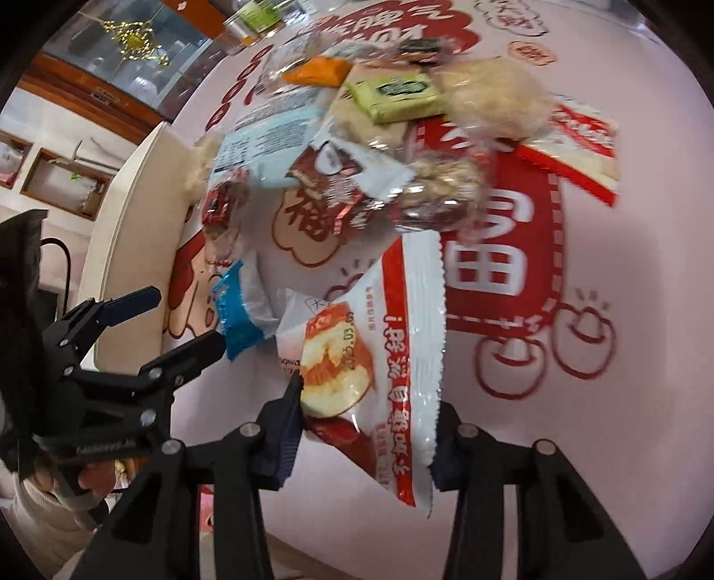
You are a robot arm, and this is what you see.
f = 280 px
Which one's further back, the white-and-red cake packet seen at <384, 357> or point <296, 203>?
point <296, 203>
Find the distance between point <216, 173> and the camera. Measure in millimetres.
roughly 219 mm
If you measured straight from the white-and-red cake packet seen at <384, 357> to point <296, 203> with a ruler, what would you get (millimetres)?
roughly 159 mm
the camera and point <261, 346> less than 100 mm apart? (yes/no)
no
